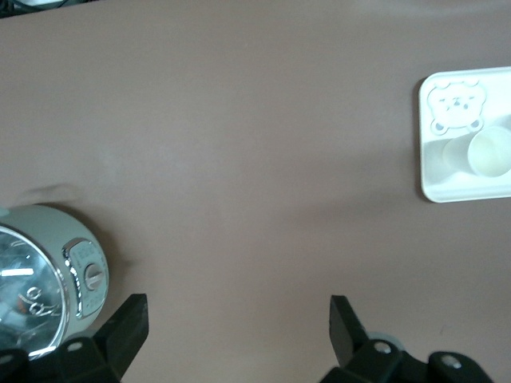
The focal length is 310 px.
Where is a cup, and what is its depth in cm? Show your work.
Location: (481, 153)
Endpoints: (476, 132), (476, 174)
Apparent size = 174 - 132 = 42 px
True size: about 6.2 cm
Depth = focal length * true size / apparent size = 310 * 6.2 / 42 = 45.8 cm
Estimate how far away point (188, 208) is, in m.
0.552
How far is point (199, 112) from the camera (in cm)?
53.4
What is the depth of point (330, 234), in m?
0.558
